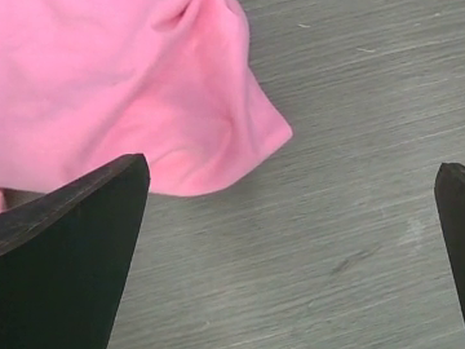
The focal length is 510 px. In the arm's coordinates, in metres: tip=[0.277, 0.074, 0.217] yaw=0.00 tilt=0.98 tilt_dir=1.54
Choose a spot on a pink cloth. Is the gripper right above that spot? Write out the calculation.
Pink cloth: pixel (41, 60)
Where the gripper would land: (278, 171)
Error right in the picture ≈ -0.141 m
Error up in the picture ≈ 0.065 m
Picture right, in the arm's axes = (cos(yaw), sin(yaw)) = (cos(0.00), sin(0.00)) = (1.000, 0.000)
Picture up, in the arm's axes = (-sin(yaw), cos(yaw)) = (0.000, 1.000)
Move = error right * picture right + error up * picture up = -0.141 * (1.000, 0.000) + 0.065 * (0.000, 1.000) = (-0.141, 0.065) m
New position = tip + move = (0.277, 0.074) + (-0.141, 0.065) = (0.136, 0.139) m
Length of the move = sqrt((-0.141)^2 + 0.065^2) = 0.155 m
Lined up (within 0.02 m)? 0.155 >= 0.02, so no
